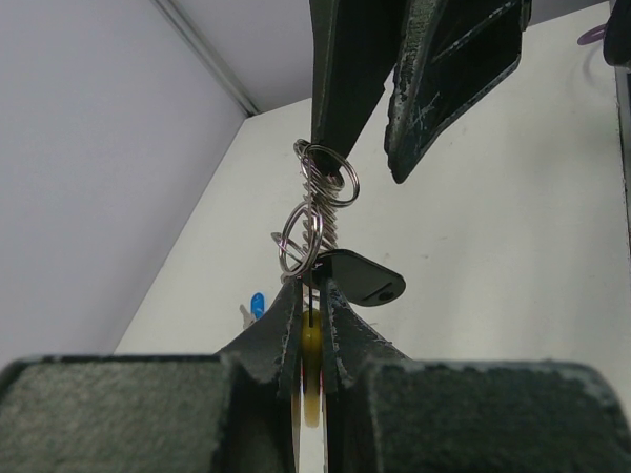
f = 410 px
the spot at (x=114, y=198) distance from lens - 28.7 in
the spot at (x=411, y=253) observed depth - 18.8 in
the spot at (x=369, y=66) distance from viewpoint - 6.2 in
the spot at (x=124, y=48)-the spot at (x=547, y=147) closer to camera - the spot at (x=547, y=147)
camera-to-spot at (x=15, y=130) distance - 24.1 in
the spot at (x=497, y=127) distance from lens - 20.5 in
